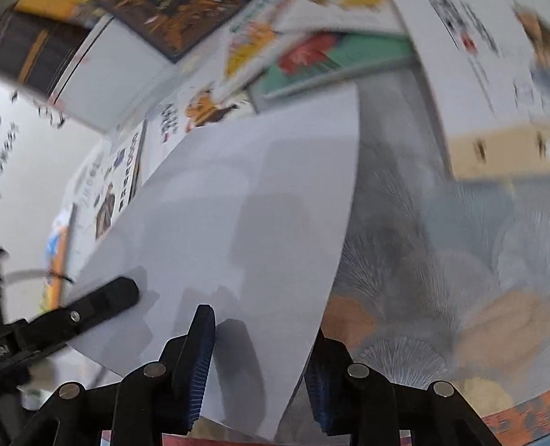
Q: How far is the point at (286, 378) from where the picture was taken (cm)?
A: Approx. 9.9 cm.
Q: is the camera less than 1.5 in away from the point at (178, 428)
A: No.
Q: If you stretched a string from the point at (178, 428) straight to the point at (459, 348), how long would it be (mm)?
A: Approx. 132 mm.
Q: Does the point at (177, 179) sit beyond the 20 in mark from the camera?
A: No.
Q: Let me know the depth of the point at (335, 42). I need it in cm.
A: Approx. 21.5 cm.
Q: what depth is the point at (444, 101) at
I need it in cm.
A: Approx. 15.0 cm.
